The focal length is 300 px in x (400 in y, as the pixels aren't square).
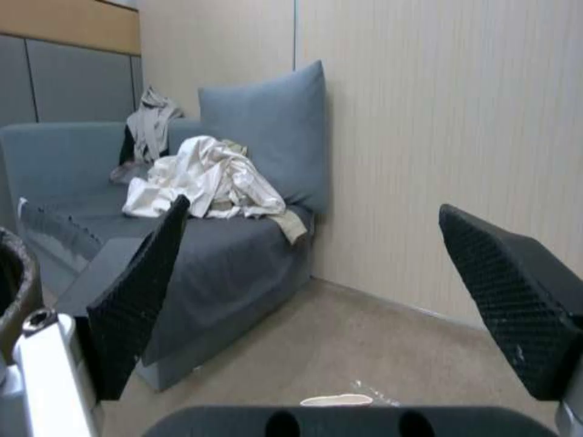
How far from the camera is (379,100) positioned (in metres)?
1.06

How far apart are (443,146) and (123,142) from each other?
1670mm

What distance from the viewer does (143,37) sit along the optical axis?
6.071 ft

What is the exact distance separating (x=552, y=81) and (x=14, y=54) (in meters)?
2.20

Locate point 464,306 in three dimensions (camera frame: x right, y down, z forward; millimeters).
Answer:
(581, 217, 995)

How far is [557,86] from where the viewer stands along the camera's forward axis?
2.577ft

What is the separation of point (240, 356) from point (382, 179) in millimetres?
676

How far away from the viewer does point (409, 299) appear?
3.618 feet

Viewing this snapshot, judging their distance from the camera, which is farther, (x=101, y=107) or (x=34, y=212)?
(x=101, y=107)

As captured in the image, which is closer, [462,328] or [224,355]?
[224,355]

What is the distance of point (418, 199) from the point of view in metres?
1.03

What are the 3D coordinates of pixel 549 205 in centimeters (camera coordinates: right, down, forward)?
(72.7, -3.3, 82.8)

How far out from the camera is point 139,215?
1024mm

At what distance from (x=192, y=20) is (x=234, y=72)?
384mm

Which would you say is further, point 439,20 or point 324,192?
point 324,192

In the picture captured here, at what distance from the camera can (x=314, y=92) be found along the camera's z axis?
1087 millimetres

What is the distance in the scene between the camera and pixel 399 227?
108.4 centimetres

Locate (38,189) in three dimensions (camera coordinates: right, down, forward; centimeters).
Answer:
(-126.5, -12.0, 147.5)

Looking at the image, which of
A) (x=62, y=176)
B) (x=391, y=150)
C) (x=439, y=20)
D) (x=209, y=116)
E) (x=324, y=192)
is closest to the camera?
(x=439, y=20)

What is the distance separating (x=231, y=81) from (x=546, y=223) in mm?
1311

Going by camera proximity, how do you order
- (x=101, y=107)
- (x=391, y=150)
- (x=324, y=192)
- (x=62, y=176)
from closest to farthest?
1. (x=391, y=150)
2. (x=324, y=192)
3. (x=62, y=176)
4. (x=101, y=107)

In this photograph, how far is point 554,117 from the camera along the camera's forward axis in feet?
2.62

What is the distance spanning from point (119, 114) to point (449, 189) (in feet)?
6.11
